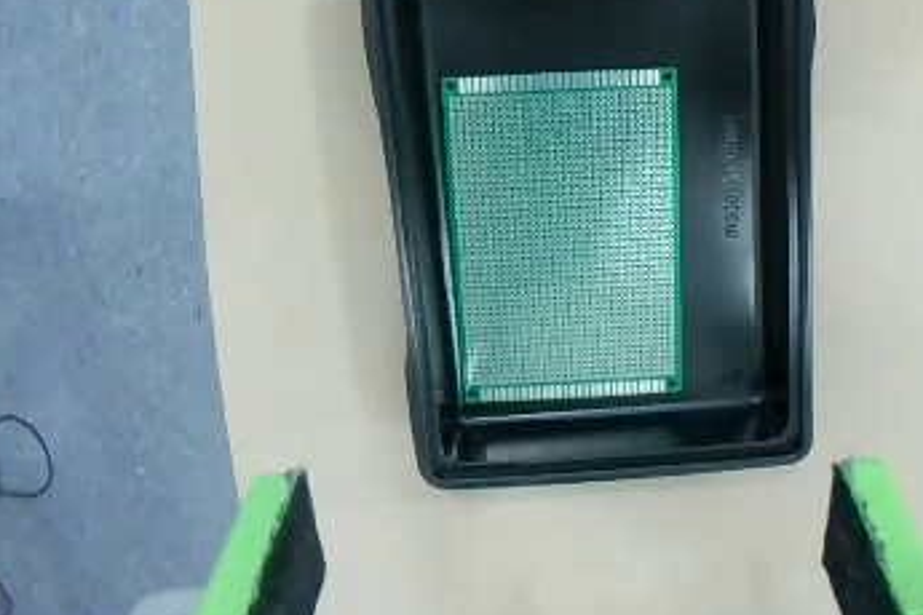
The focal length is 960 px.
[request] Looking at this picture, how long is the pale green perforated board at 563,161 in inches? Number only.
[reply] 4.6
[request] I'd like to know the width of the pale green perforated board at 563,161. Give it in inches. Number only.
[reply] 3.1
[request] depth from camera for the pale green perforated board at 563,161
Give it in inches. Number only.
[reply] 12.8
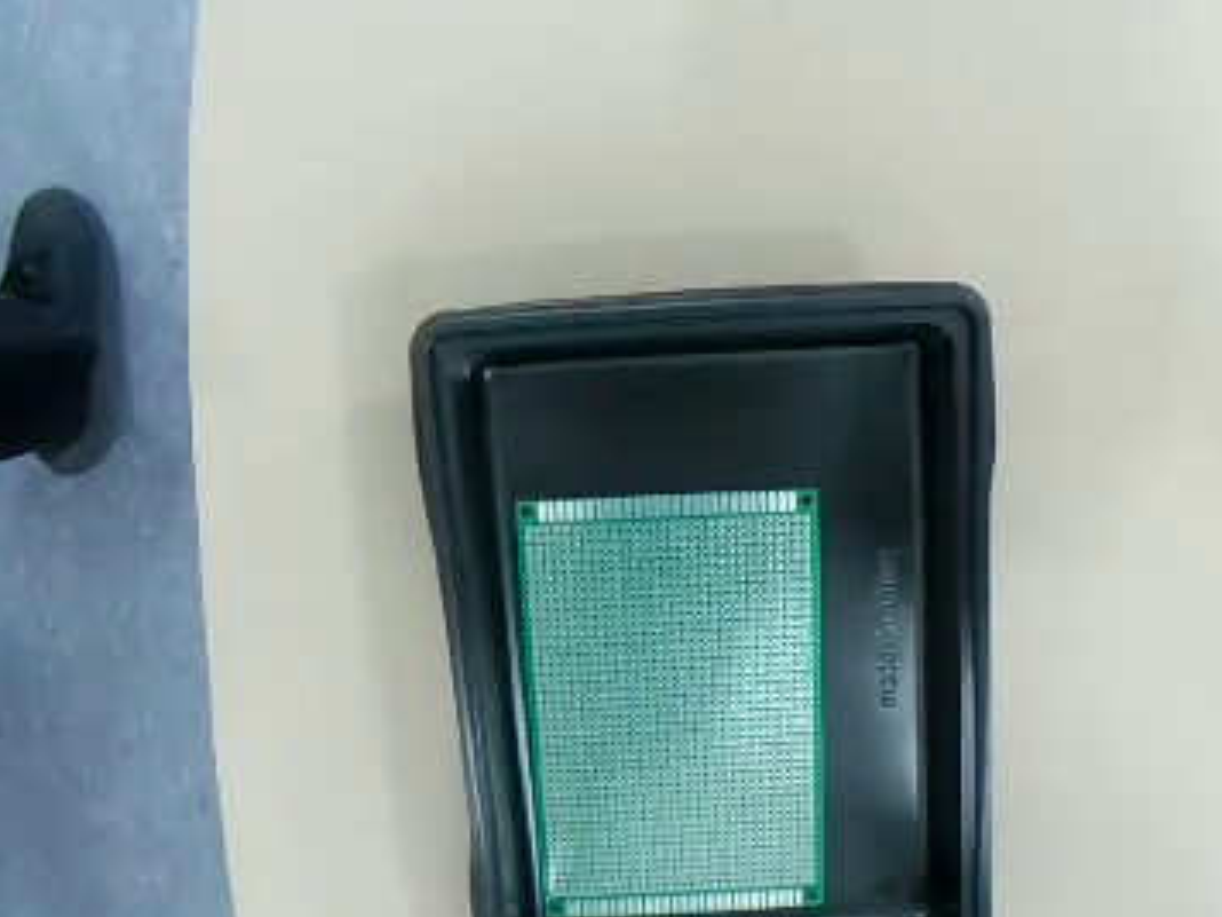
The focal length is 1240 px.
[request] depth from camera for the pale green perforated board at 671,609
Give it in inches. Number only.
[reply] 12.8
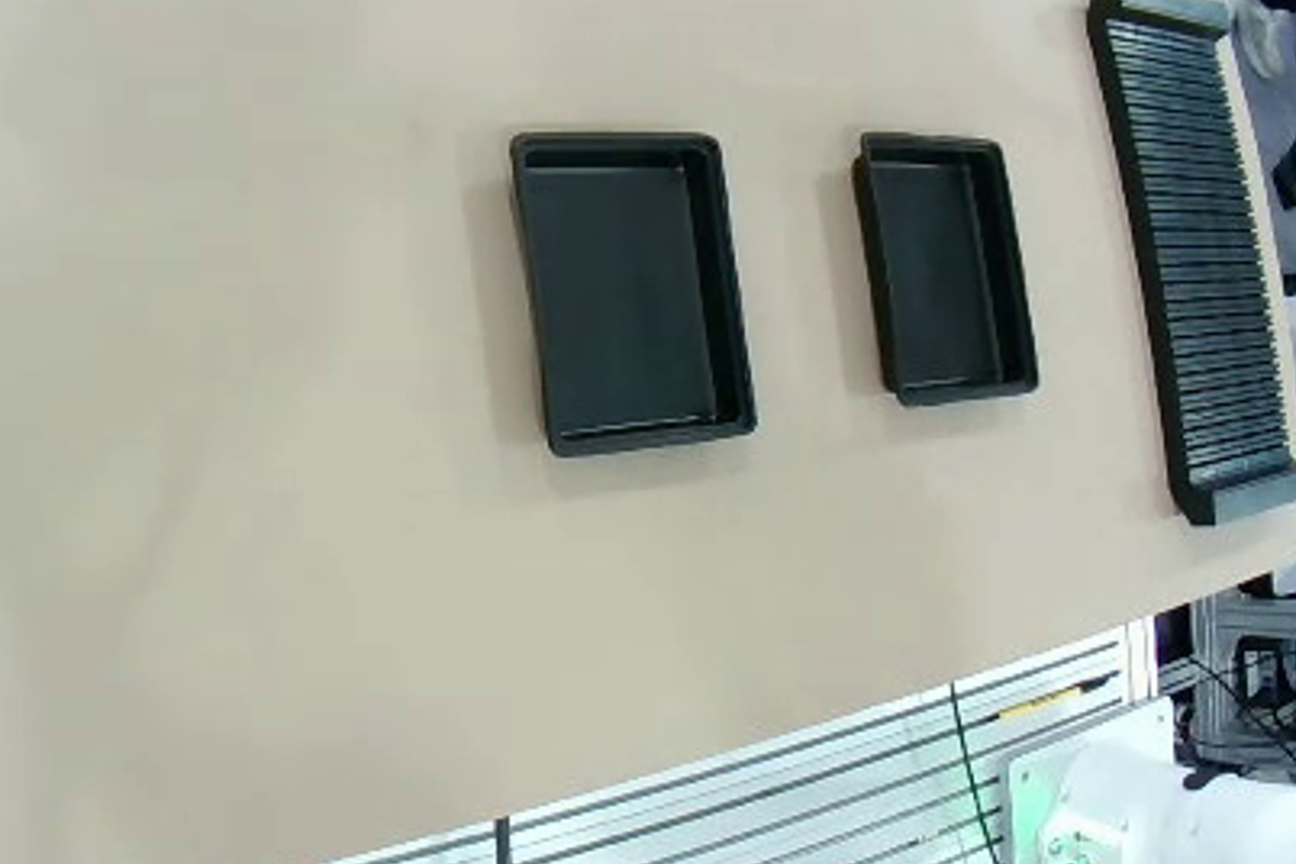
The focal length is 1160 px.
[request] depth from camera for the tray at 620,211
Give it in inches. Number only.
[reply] 27.3
